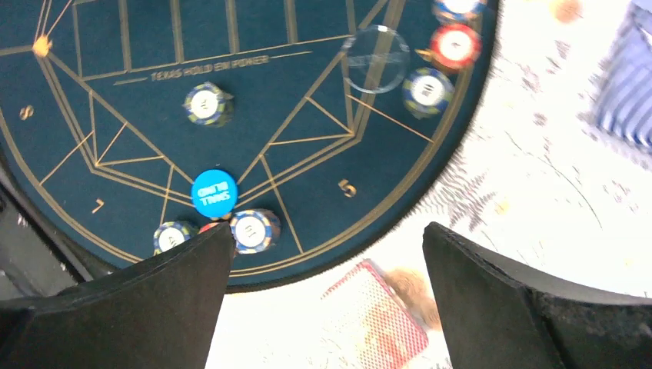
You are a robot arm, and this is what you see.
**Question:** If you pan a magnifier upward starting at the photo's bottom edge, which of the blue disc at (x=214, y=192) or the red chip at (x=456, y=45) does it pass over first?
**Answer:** The blue disc

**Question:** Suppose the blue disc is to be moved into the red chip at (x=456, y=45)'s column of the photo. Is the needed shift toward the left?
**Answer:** No

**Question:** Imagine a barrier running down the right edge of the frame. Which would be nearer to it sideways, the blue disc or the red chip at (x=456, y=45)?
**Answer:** The red chip

